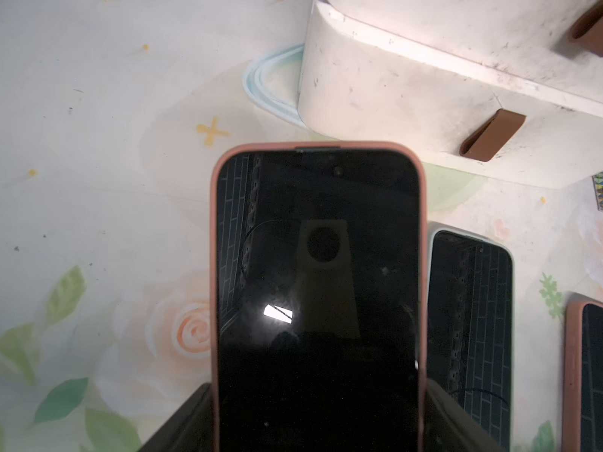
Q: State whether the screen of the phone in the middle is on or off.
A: Off, dark and reflective
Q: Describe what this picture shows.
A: A gripper holds a dark-screened phone in a pink case above a flower-patterned surface, with two more phones and a scuffed white drawer box nearby.
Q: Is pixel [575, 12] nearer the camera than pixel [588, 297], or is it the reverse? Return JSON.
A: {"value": "pixel [575, 12]"}
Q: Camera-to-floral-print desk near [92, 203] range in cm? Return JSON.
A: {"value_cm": 17.1}
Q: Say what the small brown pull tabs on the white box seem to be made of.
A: They look like leather or a leather-like material.
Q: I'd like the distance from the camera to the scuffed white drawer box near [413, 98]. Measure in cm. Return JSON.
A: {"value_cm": 16.0}
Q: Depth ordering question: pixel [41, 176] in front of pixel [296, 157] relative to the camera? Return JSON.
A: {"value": false}
